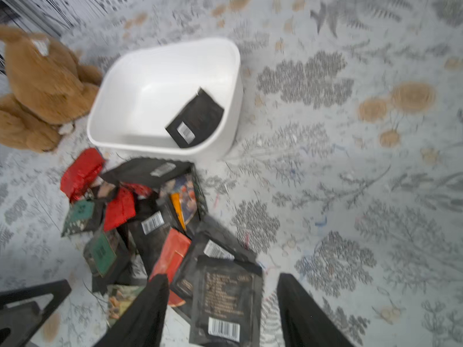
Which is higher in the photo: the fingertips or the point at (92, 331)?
The fingertips

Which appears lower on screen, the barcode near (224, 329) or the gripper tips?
The barcode near (224, 329)

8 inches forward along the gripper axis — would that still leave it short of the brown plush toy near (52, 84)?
Yes

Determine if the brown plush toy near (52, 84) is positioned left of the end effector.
Yes

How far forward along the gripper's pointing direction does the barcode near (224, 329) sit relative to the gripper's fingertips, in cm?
About 6.0 centimetres

